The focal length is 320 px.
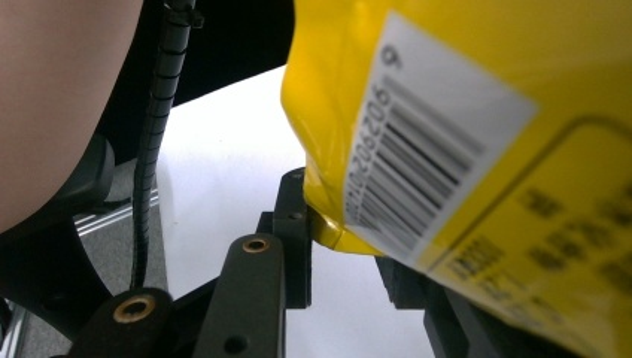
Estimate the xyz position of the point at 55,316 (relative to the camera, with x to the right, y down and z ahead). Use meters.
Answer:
(-0.256, 0.136, 0.318)

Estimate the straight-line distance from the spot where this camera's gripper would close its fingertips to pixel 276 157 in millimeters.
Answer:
193

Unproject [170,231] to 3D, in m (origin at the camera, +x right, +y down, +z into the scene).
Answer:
(-0.119, 0.043, 0.268)

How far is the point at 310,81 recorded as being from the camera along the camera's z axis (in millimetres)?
70

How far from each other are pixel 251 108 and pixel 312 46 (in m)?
0.296

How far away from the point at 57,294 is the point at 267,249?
0.336 m

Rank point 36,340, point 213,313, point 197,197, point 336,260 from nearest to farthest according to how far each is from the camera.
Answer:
point 213,313
point 336,260
point 197,197
point 36,340

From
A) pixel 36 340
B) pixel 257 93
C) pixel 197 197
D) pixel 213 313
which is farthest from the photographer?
pixel 36 340

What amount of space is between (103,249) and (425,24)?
4.312 ft

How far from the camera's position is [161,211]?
0.284 meters

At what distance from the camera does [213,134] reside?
0.336 m

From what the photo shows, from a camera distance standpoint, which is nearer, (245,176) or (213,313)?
(213,313)

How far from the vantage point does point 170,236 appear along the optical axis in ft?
0.868

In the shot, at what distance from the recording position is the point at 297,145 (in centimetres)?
30.3

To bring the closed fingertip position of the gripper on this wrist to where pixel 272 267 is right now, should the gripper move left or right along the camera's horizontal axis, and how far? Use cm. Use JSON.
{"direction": "left", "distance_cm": 1.8}

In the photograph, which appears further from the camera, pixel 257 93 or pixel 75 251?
pixel 257 93

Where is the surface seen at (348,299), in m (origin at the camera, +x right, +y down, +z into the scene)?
(0.021, 0.075, 0.204)

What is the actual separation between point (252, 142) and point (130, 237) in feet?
3.318

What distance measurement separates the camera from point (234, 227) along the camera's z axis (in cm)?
25.8

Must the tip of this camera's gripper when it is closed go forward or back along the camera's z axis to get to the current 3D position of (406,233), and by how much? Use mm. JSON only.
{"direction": "back", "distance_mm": 51}

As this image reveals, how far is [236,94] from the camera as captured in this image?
1.221 ft

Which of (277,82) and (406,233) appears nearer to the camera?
(406,233)

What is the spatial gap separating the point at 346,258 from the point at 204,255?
10.8cm

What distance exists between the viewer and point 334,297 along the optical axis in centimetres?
20.6

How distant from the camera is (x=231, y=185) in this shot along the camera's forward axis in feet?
0.940

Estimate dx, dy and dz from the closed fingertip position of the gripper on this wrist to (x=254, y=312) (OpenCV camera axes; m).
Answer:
(-0.020, 0.015, -0.055)

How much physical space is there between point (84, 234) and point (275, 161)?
1.190 meters
